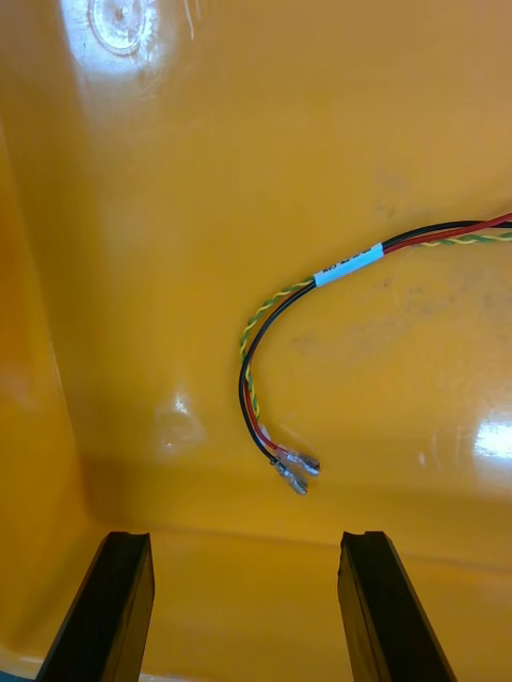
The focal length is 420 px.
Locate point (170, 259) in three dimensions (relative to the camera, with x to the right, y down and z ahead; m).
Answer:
(-0.028, -0.029, 0.152)

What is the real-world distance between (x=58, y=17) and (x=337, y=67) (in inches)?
3.34

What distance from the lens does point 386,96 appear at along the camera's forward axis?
0.398 feet

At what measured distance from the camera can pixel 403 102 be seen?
0.399 ft

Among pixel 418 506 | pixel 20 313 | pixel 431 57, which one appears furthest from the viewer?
pixel 418 506

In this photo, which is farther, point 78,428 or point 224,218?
point 78,428

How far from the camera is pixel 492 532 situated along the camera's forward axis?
0.600 feet

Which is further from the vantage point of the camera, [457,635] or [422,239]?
[457,635]

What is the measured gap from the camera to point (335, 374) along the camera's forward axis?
162 mm

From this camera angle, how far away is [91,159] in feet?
0.463

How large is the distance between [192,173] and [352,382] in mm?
95

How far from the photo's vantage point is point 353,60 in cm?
11.9

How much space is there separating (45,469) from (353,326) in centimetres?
14.4

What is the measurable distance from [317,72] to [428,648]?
0.463ft

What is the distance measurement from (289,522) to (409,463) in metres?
0.063

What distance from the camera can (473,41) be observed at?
4.46 inches

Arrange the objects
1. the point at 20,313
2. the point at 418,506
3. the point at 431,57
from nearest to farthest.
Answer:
the point at 431,57 → the point at 20,313 → the point at 418,506

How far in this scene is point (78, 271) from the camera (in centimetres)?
15.9

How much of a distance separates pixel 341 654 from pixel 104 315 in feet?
0.547

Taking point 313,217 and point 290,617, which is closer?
point 313,217

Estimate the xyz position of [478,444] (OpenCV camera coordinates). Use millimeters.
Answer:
(92, 41, 166)

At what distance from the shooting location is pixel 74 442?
0.646 feet

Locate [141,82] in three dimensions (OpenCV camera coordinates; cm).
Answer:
(-3.3, -8.0, 12.9)
